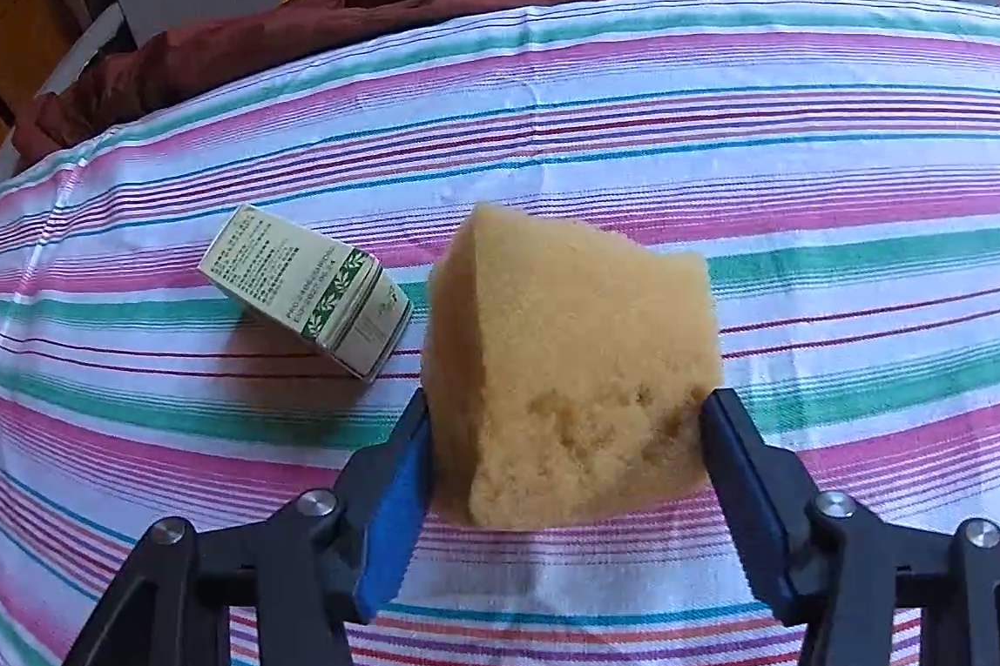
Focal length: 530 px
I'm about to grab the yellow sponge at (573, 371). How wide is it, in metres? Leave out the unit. 0.062
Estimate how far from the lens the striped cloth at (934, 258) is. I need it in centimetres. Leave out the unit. 15.0
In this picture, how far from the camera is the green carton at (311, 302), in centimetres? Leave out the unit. 13.7
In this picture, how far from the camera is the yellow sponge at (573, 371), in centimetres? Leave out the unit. 9.7
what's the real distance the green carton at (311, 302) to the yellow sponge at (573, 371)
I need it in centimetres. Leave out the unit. 8.4
